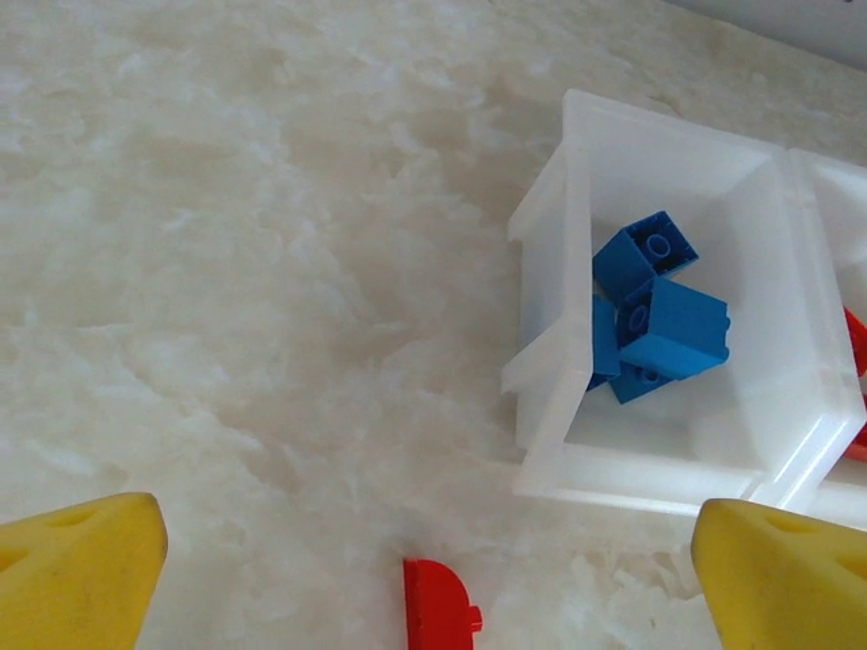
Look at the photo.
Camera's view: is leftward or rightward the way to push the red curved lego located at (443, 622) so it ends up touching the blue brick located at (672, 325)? rightward
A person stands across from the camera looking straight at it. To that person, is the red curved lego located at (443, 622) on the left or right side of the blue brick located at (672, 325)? right
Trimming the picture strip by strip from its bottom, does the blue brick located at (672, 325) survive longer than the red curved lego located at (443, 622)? yes
